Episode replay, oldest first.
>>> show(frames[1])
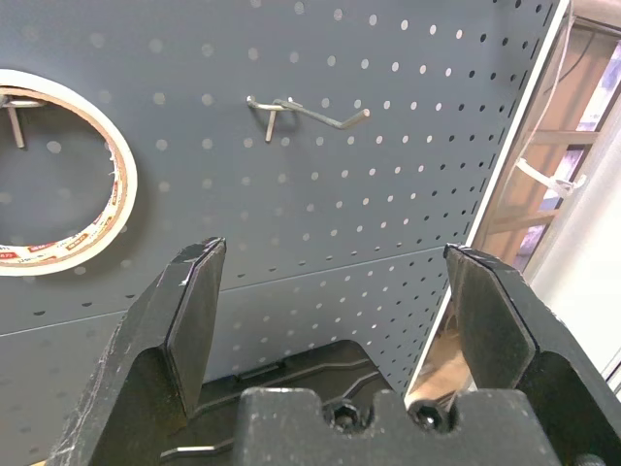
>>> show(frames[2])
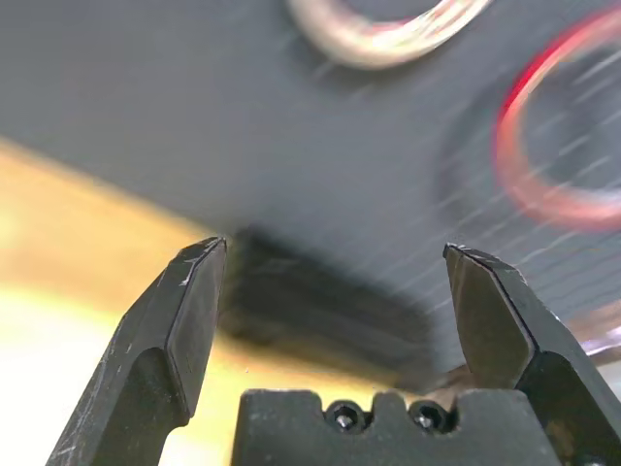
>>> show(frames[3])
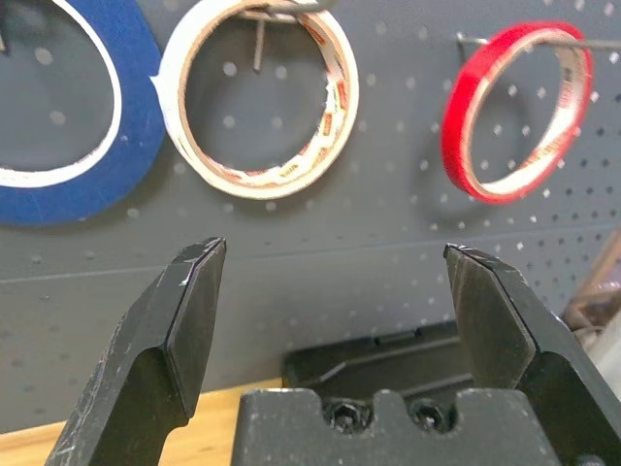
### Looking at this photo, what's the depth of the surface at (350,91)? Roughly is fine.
about 194mm

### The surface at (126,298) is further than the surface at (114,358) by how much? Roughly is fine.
about 156mm

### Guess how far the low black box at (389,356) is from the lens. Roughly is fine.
about 297mm

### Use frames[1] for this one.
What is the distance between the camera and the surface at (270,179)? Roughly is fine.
about 258mm

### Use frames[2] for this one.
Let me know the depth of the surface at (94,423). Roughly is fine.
about 61mm

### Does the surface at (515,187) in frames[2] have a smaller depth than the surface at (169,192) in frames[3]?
no

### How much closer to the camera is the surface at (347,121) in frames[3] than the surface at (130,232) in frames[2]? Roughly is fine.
60mm

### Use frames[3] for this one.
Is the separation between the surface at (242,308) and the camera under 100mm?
no

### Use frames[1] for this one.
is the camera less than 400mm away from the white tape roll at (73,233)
yes

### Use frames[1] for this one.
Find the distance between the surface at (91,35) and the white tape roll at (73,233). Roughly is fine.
about 101mm

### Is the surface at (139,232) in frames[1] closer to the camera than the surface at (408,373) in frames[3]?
yes

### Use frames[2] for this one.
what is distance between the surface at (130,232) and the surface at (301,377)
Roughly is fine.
about 154mm

